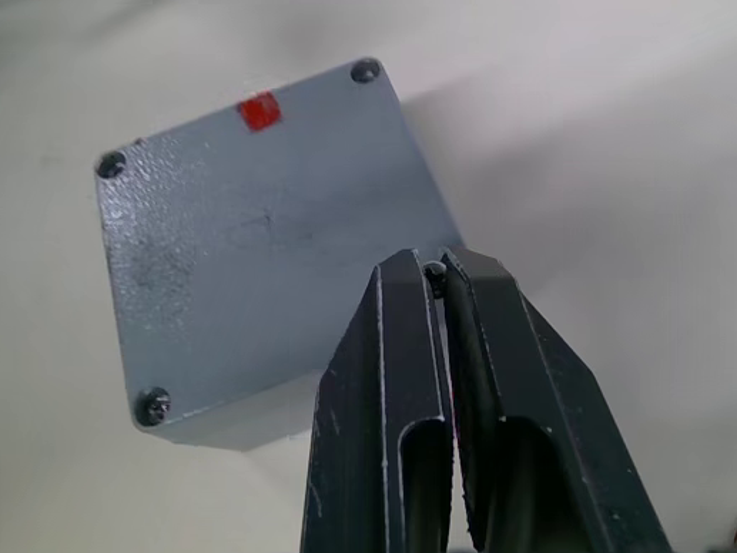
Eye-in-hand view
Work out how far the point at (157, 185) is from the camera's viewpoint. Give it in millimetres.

138 mm.

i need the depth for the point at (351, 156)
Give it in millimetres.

134 mm.

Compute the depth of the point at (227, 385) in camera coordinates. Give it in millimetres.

116 mm.

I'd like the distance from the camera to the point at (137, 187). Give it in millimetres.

138 mm.

